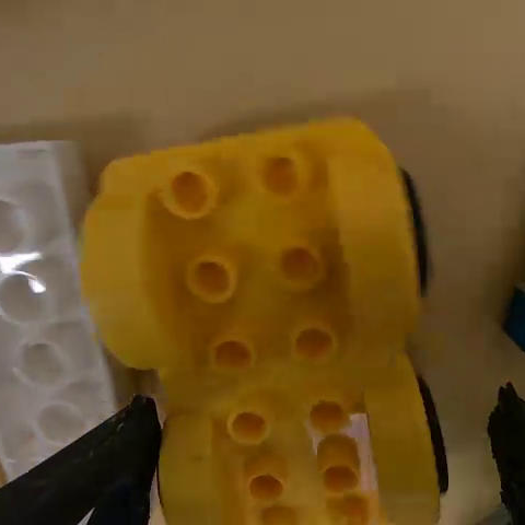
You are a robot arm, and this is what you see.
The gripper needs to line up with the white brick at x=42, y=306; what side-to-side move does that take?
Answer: It comes to 5.9 cm left.
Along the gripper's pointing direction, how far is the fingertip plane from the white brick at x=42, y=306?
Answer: Around 0.7 cm forward.
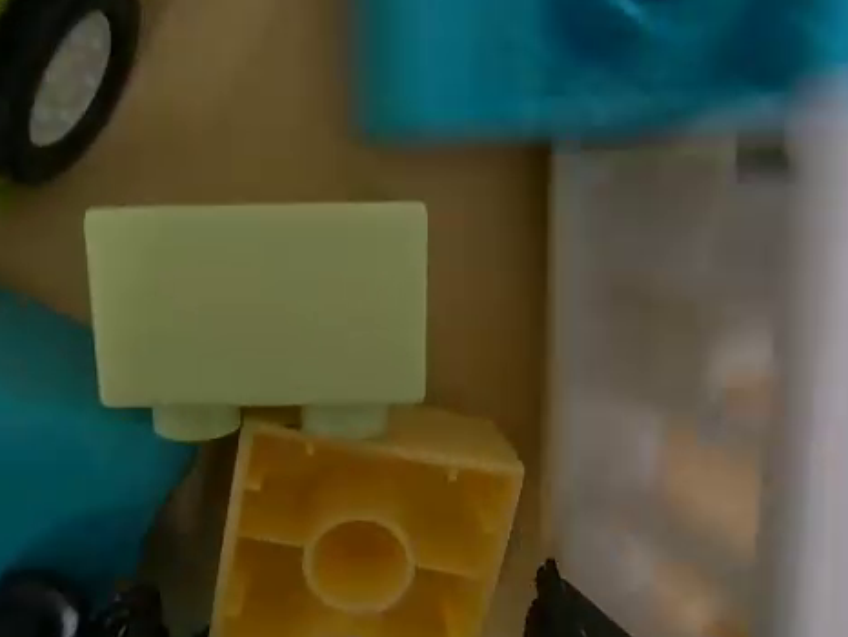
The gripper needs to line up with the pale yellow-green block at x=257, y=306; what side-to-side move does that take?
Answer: It comes to 0.8 cm left.
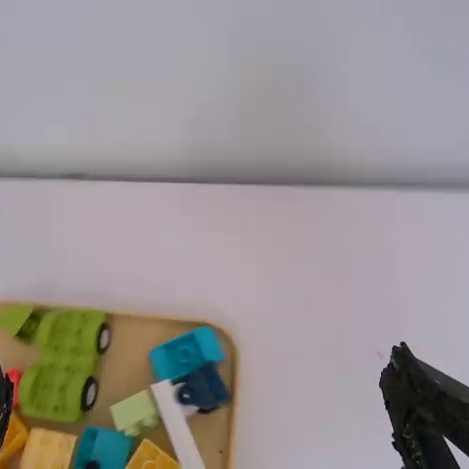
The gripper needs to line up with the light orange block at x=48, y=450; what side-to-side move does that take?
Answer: It comes to 11.0 cm left.
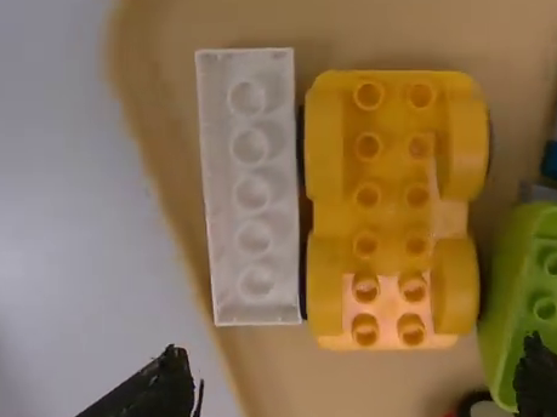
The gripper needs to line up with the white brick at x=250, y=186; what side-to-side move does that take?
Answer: It comes to 3.3 cm left.
